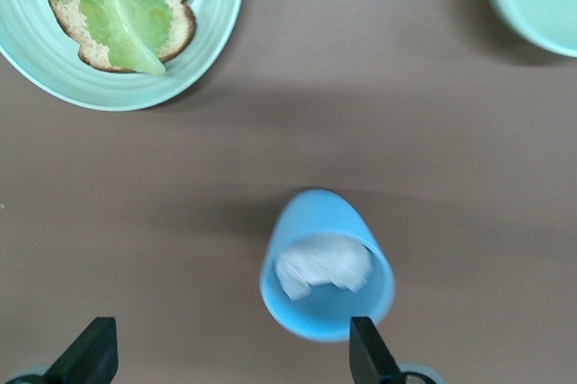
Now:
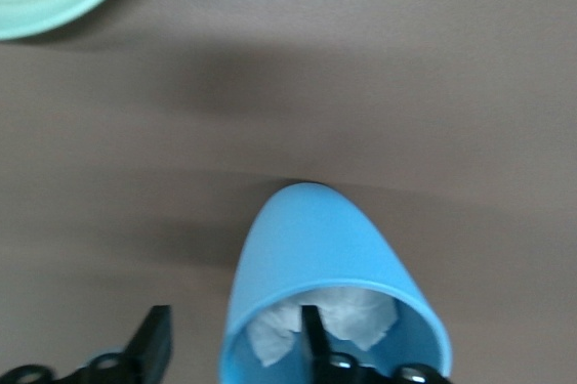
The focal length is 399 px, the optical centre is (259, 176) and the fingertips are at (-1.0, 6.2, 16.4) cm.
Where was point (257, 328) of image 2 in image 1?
[284, 275]
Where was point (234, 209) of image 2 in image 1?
[269, 207]
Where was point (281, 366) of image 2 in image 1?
[302, 302]
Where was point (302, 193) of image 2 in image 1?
[312, 194]
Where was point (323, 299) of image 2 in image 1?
[325, 260]
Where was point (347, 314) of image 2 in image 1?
[342, 270]
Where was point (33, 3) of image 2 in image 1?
[149, 87]
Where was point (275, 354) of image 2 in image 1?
[297, 295]
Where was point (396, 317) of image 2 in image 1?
[372, 270]
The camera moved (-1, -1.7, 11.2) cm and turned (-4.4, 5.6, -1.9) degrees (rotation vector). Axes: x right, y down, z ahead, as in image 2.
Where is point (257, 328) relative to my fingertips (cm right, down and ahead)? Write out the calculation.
Match in image 1: (284, 275)
Lens distortion: small
With the camera's turn undone = (284, 275) rotated by (4.4, -5.6, 1.9) degrees = (242, 243)
Disparity in y = 243 - 328 = -85 px
Pixels from centre = 243 - 176 = 67 px
Depth = (focal length · move down - pixels from centre · move ahead) / disparity = (399 · (-1.7) - 67 · 11.2) / (-85) = (-678.3 - 750.4) / (-85) = -1428.7 / (-85) = 16.8 cm
Right of the camera = (x - centre x) · depth / focal length = (257 - 259) · 16.8 / 399 = -0.1 cm
Down from the camera = (y - centre y) · depth / focal length = (328 - 176) · 16.8 / 399 = 6.4 cm
From the fingertips = (right, down, depth) - fingertips = (-0.1, 6.4, 16.8) - (-1.0, 6.2, 16.4) = (0.9, 0.2, 0.4) cm
Between the fingers? yes
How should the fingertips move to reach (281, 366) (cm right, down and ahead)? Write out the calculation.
Match in image 1: (302, 302)
Lens distortion: small
With the camera's turn undone = (302, 302) rotated by (4.4, -5.6, 1.9) degrees = (259, 269)
Disparity in y = 269 - 366 = -97 px
Pixels from centre = 269 - 176 = 93 px
Depth = (focal length · move down - pixels from centre · move ahead) / disparity = (399 · (-1.7) - 93 · 11.2) / (-97) = (-678.3 - 1041.6) / (-97) = -1719.9 / (-97) = 17.7 cm
Right of the camera = (x - centre x) · depth / focal length = (281 - 259) · 17.7 / 399 = 1.0 cm
Down from the camera = (y - centre y) · depth / focal length = (366 - 176) · 17.7 / 399 = 8.4 cm
From the fingertips = (right, down, depth) - fingertips = (1.0, 8.4, 17.7) - (-1.0, 6.2, 16.4) = (2.0, 2.2, 1.3) cm
Between the fingers? no
